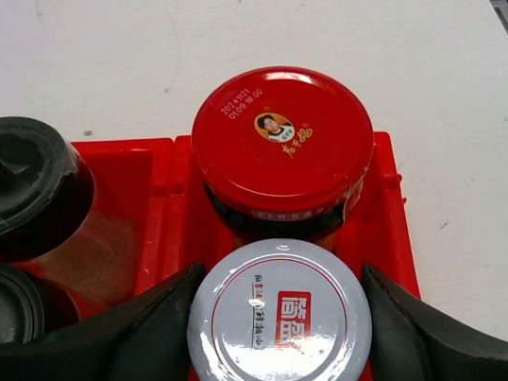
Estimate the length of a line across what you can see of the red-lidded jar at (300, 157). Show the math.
Physical size ≈ 6.1 cm
Opposite edges: (195, 154), (369, 160)
Size in the image = √((369 − 195)² + (160 − 154)²) = 174 px
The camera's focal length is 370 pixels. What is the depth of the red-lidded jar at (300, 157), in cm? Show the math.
Depth = focal length × physical size ÷ size in the image = 370 × 6.1 ÷ 174 = 13.0 cm
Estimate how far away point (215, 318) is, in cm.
11.4
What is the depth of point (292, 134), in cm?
13.1
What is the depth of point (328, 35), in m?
0.350
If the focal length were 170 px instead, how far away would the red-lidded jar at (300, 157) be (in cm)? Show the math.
Depth = focal length × physical size ÷ size in the image = 170 × 6.1 ÷ 174 = 6.0 cm
